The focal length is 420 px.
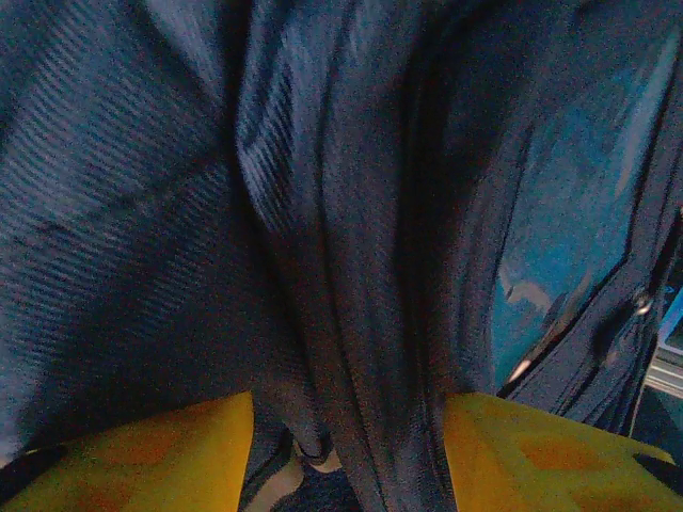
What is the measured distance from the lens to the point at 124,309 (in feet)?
0.213

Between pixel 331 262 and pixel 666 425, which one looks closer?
pixel 331 262

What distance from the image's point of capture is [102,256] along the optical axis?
6.1 centimetres

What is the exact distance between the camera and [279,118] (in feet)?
0.211

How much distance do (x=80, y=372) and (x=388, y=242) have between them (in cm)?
5.7

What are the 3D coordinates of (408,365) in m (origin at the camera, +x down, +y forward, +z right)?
(0.024, 0.093, 0.015)

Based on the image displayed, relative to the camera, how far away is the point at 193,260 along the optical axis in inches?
2.66

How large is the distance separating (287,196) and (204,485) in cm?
4.8

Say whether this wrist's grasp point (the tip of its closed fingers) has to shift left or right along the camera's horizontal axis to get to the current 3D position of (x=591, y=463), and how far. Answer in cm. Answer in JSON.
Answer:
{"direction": "right", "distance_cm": 3.7}

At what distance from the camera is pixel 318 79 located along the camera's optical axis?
6.4 cm

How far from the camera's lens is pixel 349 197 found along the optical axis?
73 millimetres

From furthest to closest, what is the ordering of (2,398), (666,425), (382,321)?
1. (666,425)
2. (382,321)
3. (2,398)

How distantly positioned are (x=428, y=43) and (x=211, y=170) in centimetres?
4.4

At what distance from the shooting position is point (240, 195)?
6.8 centimetres

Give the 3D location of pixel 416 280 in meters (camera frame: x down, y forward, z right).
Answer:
(0.005, 0.088, 0.016)

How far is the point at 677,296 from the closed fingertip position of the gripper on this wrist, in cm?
64.1

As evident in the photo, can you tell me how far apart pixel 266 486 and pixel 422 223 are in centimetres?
6.7

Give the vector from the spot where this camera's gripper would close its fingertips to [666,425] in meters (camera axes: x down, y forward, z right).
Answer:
(0.252, 0.601, 0.548)

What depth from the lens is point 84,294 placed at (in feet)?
0.200

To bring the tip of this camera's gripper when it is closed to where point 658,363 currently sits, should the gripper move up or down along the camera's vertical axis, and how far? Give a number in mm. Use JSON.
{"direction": "down", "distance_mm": 154}

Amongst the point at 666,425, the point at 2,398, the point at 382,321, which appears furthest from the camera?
the point at 666,425

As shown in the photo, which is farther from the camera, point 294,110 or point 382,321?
point 382,321

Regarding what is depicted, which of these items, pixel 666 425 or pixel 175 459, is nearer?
pixel 175 459

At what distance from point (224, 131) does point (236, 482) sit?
0.222 ft

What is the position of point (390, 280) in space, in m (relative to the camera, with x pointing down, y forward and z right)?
(0.005, 0.085, 0.010)

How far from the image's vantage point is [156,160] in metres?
0.060

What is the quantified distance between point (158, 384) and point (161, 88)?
0.047m
